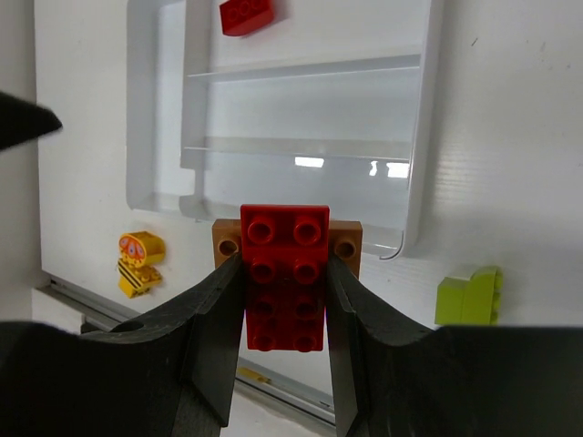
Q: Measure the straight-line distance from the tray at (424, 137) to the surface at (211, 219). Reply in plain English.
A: Around 25.8 centimeters.
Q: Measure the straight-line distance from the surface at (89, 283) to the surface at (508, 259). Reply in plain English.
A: Around 63.0 centimeters.
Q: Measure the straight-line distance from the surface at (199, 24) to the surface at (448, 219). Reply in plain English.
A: Around 34.2 centimeters.
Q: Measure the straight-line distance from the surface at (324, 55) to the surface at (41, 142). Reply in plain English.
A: Around 60.6 centimeters.
